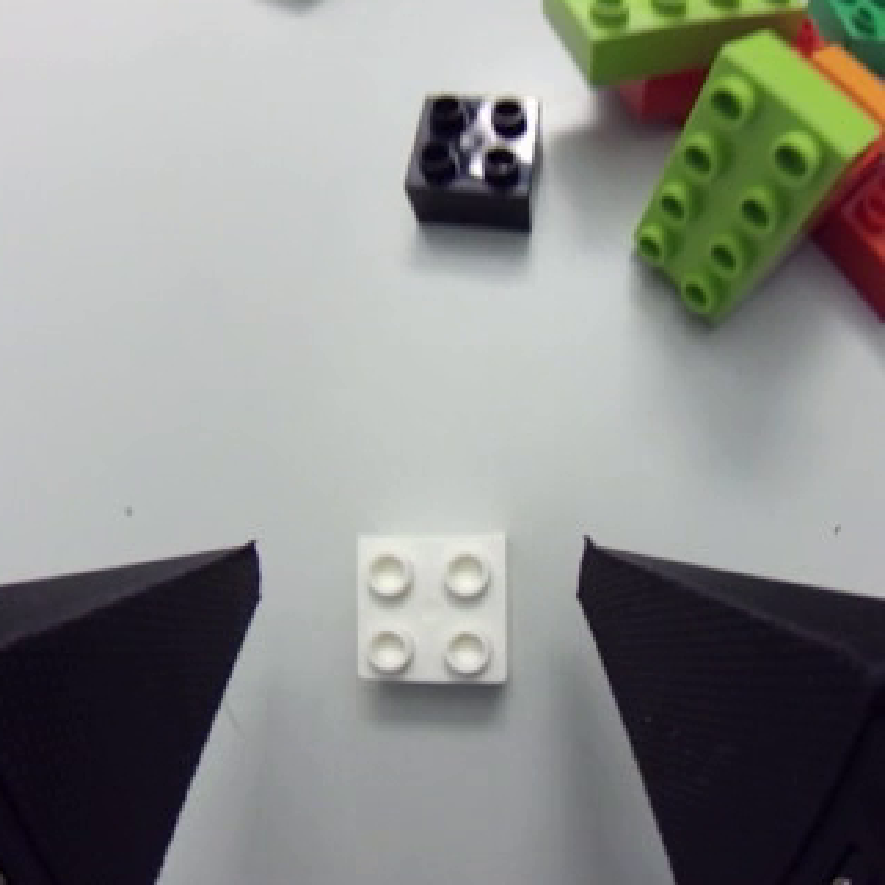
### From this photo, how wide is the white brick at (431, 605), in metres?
0.031m, roughly.

